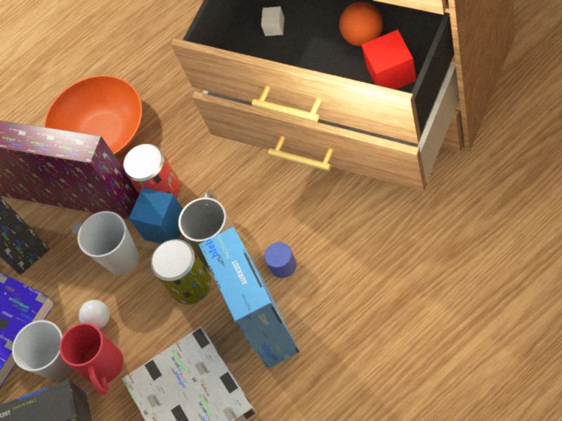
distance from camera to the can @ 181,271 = 1.67 meters.
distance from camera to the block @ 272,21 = 1.63 meters.
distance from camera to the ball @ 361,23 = 1.55 meters.
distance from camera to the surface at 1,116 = 2.04 meters.
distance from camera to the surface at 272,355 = 1.65 meters.
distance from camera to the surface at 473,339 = 1.64 meters.
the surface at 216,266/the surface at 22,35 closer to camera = The surface at 216,266.
